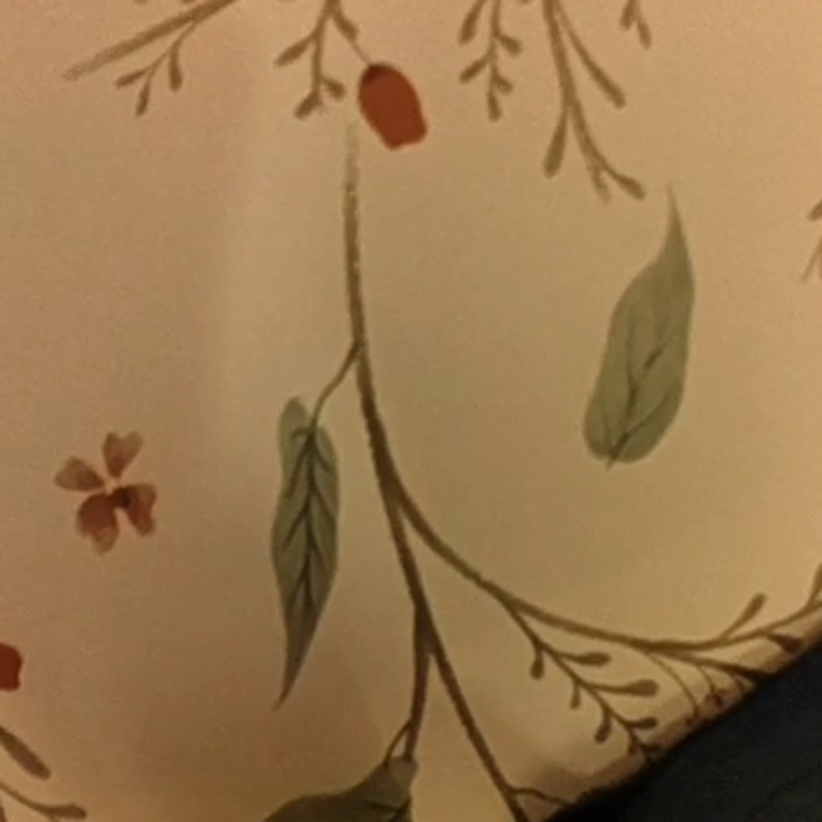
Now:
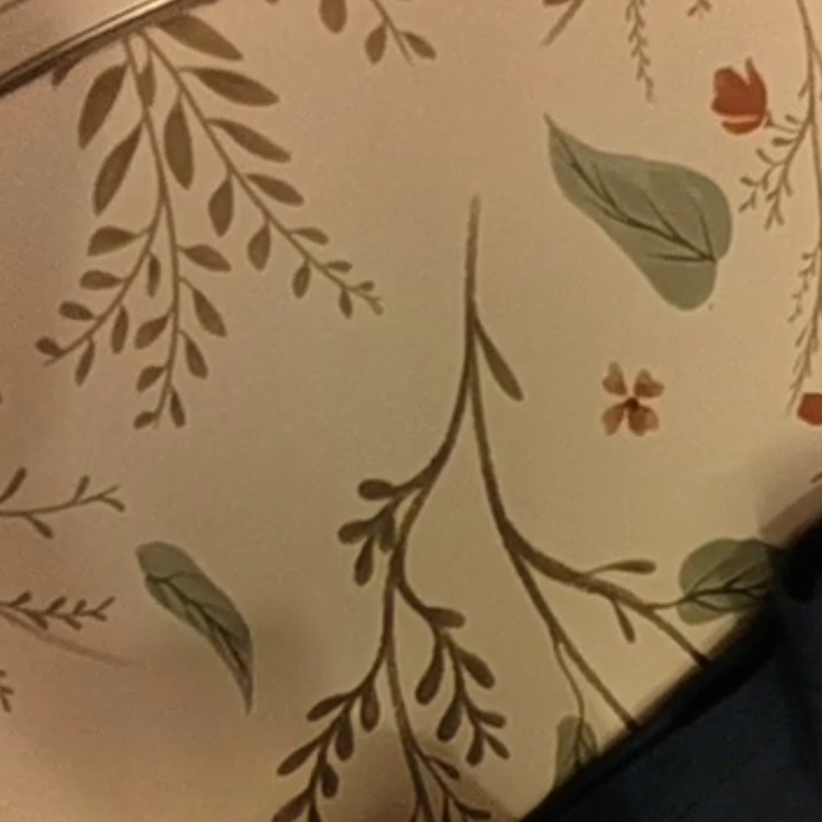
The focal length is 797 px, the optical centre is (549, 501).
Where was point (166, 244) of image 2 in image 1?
out of view
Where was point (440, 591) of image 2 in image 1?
out of view
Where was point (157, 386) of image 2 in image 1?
out of view
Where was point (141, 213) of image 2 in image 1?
out of view
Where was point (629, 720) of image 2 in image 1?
out of view
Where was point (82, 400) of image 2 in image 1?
out of view
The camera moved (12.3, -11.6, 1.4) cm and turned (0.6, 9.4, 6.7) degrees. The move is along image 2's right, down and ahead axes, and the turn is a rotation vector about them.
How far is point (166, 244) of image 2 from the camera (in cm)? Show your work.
In image 1: out of view, so can't triangulate
Estimated depth ≈ 7.8 cm
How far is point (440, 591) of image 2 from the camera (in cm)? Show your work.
In image 1: out of view, so can't triangulate
Estimated depth ≈ 10.4 cm
